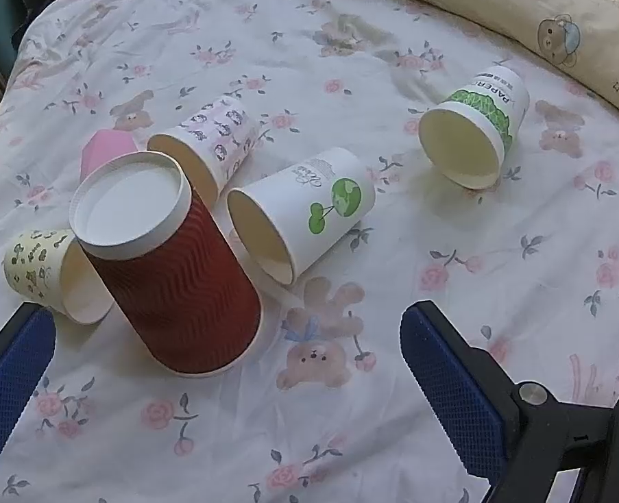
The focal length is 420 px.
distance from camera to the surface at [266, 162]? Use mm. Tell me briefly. 351 millimeters, roughly.
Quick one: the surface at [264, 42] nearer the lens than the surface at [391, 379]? No.
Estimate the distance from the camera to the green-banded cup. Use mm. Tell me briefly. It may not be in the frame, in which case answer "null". About 262 millimeters.
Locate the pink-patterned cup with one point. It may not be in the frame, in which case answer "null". [207, 142]
